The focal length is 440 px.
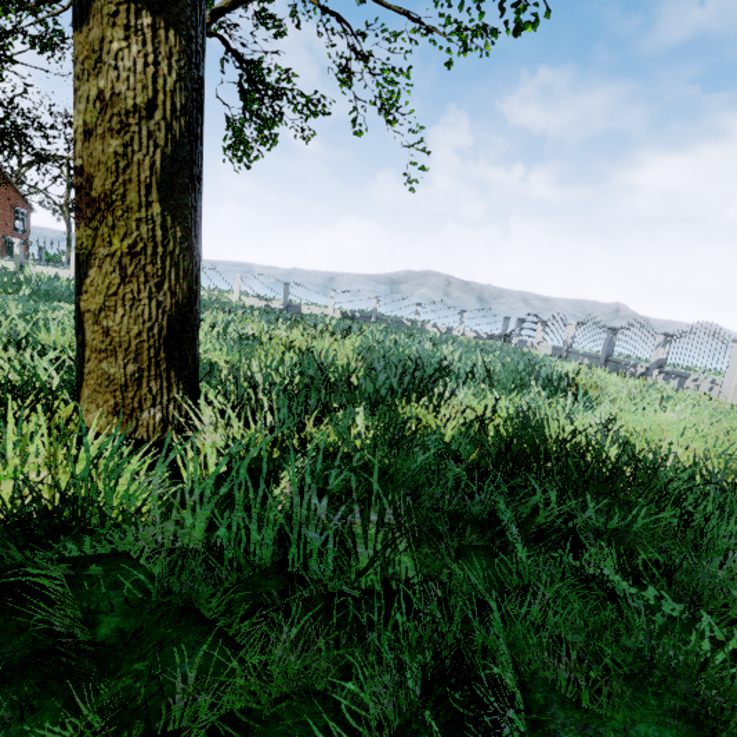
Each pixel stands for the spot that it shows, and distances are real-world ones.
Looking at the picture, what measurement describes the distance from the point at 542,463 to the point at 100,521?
353 cm

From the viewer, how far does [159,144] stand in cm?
329

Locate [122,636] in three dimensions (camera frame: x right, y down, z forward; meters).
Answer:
(-1.01, 1.11, 1.86)

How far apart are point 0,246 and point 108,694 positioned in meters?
58.2

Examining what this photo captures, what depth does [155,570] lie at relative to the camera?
2473mm

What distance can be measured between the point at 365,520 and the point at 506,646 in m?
1.22

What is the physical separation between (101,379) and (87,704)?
2507mm

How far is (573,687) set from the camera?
2009 mm

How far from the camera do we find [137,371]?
11.8ft

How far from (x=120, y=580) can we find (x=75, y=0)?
3.65 m

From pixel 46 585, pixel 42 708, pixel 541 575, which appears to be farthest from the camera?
pixel 541 575

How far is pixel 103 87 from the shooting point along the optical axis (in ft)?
10.2

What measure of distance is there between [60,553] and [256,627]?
52.1 inches

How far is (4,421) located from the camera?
366cm

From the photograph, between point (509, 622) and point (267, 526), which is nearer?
point (509, 622)

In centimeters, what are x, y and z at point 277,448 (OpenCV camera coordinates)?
(-94, 85, 468)

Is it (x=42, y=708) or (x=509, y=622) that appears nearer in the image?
(x=42, y=708)

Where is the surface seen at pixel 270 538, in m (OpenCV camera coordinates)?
(-0.58, 1.03, 2.67)

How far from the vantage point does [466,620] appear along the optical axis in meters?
2.39

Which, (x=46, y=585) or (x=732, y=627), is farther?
(x=732, y=627)

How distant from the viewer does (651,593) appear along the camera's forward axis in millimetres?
2700

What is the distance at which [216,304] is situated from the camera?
21.5 m

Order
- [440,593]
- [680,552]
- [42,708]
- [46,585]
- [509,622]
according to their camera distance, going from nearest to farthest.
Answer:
[42,708] < [46,585] < [509,622] < [440,593] < [680,552]
